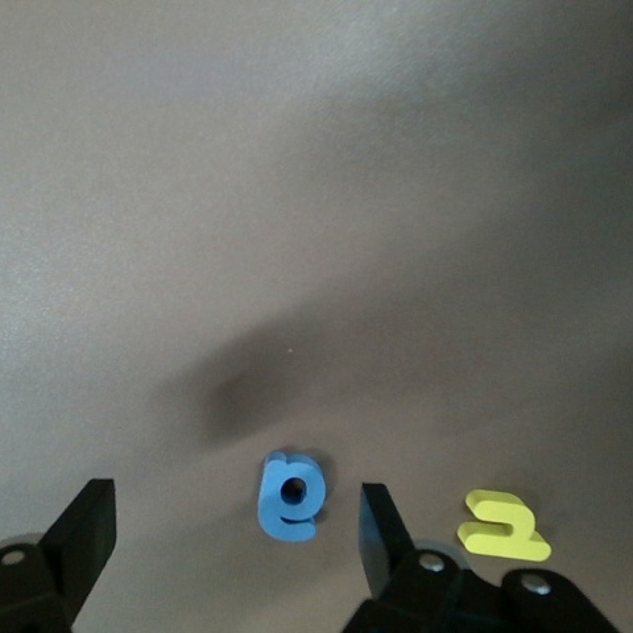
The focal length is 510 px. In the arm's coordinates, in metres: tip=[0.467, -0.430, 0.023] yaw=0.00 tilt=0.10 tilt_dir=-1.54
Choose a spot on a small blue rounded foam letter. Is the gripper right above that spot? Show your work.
Small blue rounded foam letter: at (293, 493)
Going straight down, the gripper lands at: (241, 470)
Offset right in the picture ≈ 0.019 m
Offset up in the picture ≈ -0.009 m
Picture right, in the arm's axes = (cos(yaw), sin(yaw)) = (cos(0.00), sin(0.00)) = (1.000, 0.000)
Picture up, in the arm's axes = (-sin(yaw), cos(yaw)) = (0.000, 1.000)
Move = offset right × picture right + offset up × picture up = 0.019 × (1.000, 0.000) + (-0.009) × (0.000, 1.000) = (0.019, -0.009) m
New position = tip + move = (0.467, -0.430) + (0.019, -0.009) = (0.486, -0.439) m
Length of the move = √(0.019² + (-0.009)²) = 0.021 m
Lined up (within 0.02 m)? 0.021 ≥ 0.02, so no
